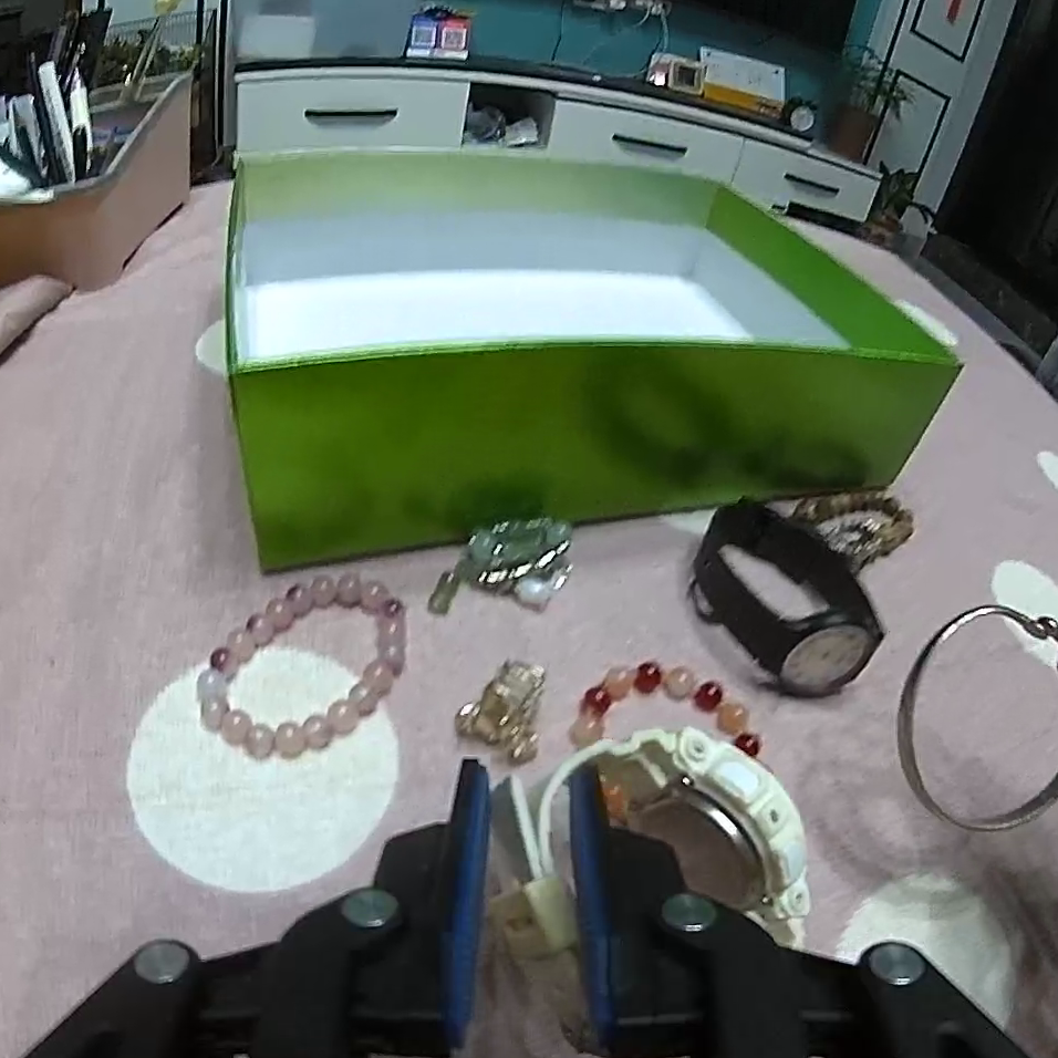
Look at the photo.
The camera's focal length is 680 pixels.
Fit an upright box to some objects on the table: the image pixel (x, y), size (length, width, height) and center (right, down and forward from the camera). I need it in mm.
- black wristwatch: [818, 654]; [69, 59, 32]; [82, 17, 208] mm

